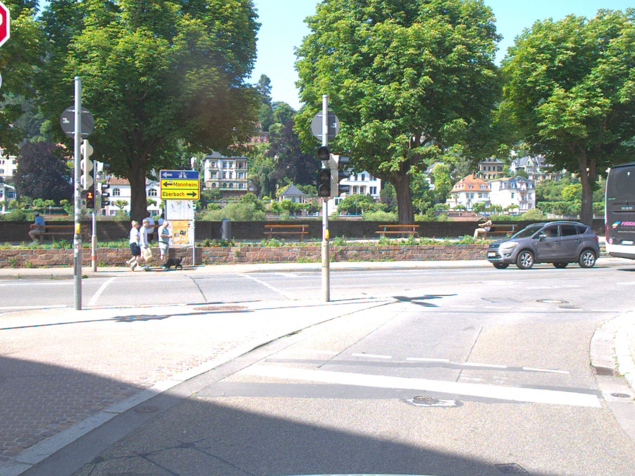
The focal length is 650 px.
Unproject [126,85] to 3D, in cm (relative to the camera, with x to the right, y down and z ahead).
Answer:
(-792, -606, 2727)

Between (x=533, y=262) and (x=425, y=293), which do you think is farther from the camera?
(x=533, y=262)

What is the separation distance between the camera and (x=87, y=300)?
14.5 m

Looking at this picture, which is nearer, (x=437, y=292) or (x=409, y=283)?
(x=437, y=292)

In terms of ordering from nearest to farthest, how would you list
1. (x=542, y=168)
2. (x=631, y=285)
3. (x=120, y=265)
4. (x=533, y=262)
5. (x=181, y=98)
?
(x=631, y=285), (x=533, y=262), (x=120, y=265), (x=181, y=98), (x=542, y=168)

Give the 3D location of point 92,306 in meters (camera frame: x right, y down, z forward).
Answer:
(-4.60, 1.35, 13.49)

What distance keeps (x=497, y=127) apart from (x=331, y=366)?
97.1ft

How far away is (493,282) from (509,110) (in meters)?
24.2

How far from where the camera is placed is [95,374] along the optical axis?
674 cm

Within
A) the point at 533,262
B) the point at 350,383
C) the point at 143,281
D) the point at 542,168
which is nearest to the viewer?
the point at 350,383

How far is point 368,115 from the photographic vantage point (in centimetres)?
3289

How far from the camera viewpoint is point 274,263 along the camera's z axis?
26.7 meters

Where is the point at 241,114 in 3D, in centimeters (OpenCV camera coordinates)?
(-358, -558, 3092)

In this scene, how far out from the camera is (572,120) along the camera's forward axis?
3798cm

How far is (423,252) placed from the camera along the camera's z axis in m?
28.5

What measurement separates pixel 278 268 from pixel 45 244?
10.2 m

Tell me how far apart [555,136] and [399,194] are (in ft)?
29.2

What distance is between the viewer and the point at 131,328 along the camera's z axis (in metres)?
9.79

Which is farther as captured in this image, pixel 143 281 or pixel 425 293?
pixel 143 281

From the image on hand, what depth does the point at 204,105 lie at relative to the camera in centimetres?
3149

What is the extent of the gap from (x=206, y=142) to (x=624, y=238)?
65.9 ft

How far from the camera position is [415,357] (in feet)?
27.2

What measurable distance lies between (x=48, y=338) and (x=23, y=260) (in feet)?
55.1
